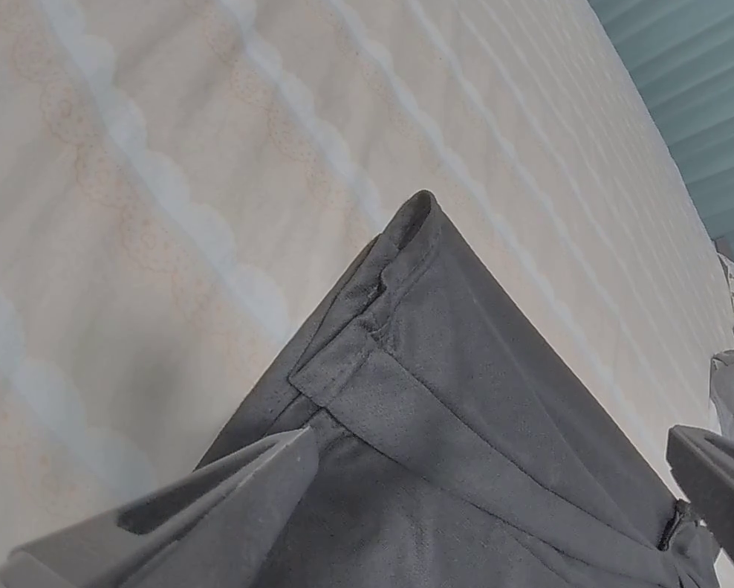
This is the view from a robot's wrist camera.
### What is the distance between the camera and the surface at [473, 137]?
Approximately 259 mm.

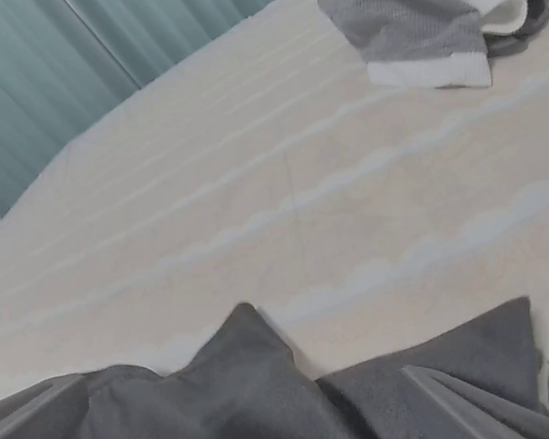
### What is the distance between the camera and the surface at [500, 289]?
Approximately 123 mm.

